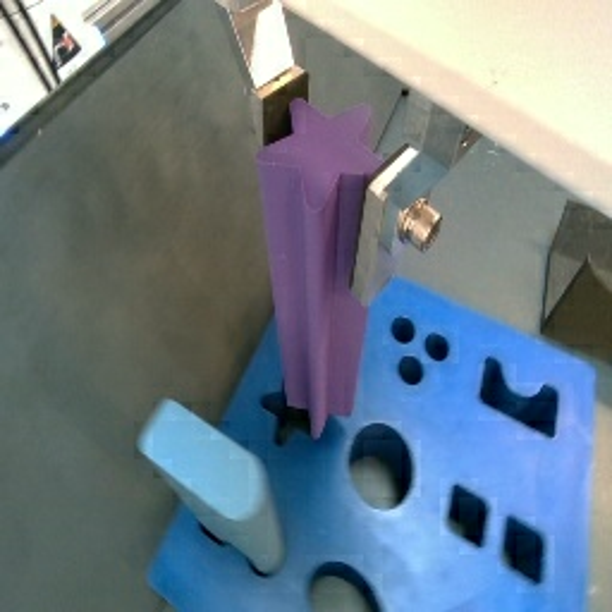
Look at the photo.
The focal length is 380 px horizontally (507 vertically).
From this vantage point, how far off is pixel (199,486)?
=> Looks like 14.3 cm.
Tell me if pixel (531,534) is nearer to the camera than 50 cm.
=> Yes.
Report the depth value at pixel (455,259).
=> It's 38.2 cm away.
Please identify which of pixel (139,474) and pixel (412,304) is nearest the camera.
=> That would be pixel (139,474).
depth from camera for pixel (383,438)
=> 26.7 cm or so.
Distance of pixel (199,486) relative to pixel (412,304)?
=> I get 20.9 cm.
Is pixel (175,467) at less than 6.3 cm from the camera?
=> No.
